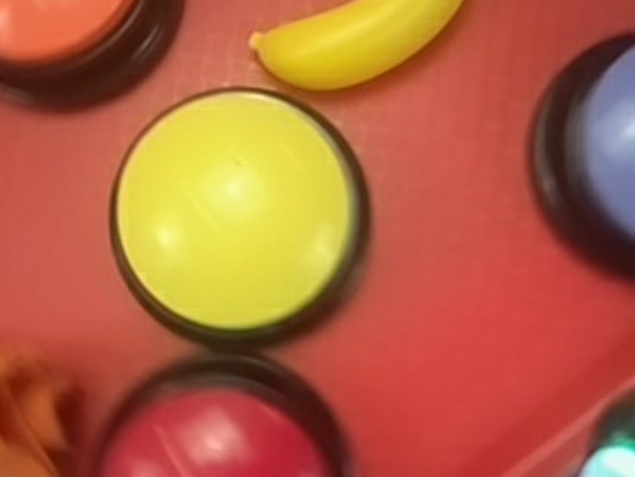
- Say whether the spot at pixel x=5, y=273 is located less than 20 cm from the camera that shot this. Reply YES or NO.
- NO.
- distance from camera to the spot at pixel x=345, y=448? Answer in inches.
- 9.7 in.
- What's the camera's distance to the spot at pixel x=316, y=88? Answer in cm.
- 25.2 cm.
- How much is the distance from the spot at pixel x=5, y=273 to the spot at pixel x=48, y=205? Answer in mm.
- 28 mm.
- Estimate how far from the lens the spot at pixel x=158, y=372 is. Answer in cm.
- 24.5 cm.
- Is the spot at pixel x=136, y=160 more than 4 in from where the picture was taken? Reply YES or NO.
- YES.
